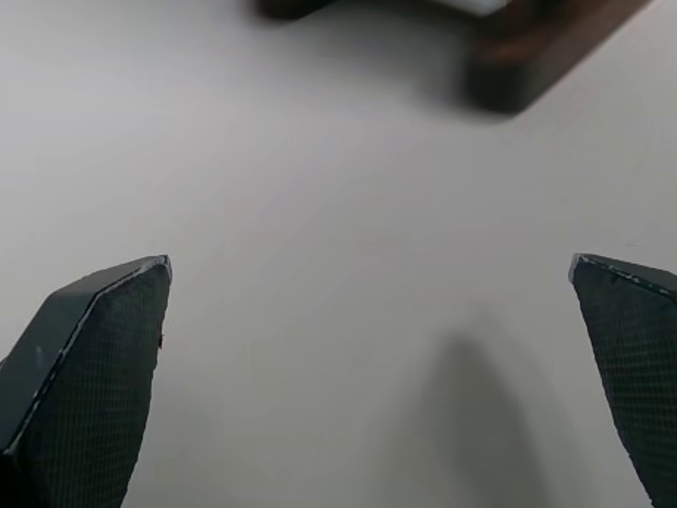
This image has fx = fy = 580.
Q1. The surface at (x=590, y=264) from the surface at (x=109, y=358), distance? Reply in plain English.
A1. The 3D distance between the surface at (x=590, y=264) and the surface at (x=109, y=358) comes to 7.5 centimeters.

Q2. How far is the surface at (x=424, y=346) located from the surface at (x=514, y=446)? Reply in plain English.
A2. distance from the surface at (x=424, y=346) to the surface at (x=514, y=446) is roughly 2.5 centimeters

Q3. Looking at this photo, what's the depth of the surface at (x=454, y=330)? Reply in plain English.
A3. The surface at (x=454, y=330) lies at roughly 12.3 centimeters from the camera.

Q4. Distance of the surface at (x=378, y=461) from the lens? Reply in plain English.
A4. Relative to the camera, the surface at (x=378, y=461) sits at a depth of 10.5 centimeters.

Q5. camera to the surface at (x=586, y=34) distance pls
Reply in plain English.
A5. The distance from the camera to the surface at (x=586, y=34) is 19.2 centimeters.

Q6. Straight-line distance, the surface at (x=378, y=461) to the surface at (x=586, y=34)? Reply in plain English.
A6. Measured point to point, the surface at (x=378, y=461) and the surface at (x=586, y=34) are 15.9 centimeters apart.

